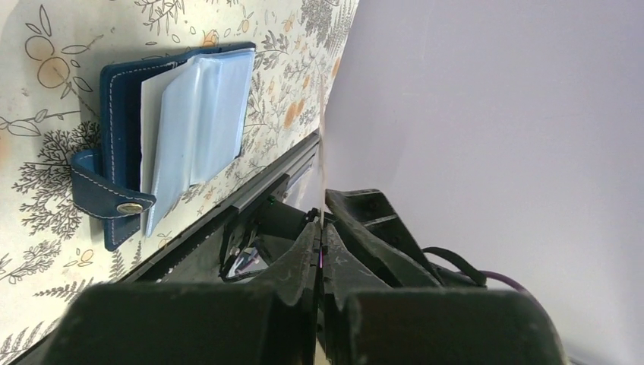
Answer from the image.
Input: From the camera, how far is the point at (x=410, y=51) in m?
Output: 0.616 m
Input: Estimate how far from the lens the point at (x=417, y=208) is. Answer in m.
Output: 0.731 m
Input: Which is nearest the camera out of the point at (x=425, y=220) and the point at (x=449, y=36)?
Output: the point at (x=449, y=36)
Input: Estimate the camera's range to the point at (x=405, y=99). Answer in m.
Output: 0.651 m
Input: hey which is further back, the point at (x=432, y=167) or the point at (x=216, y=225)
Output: the point at (x=432, y=167)
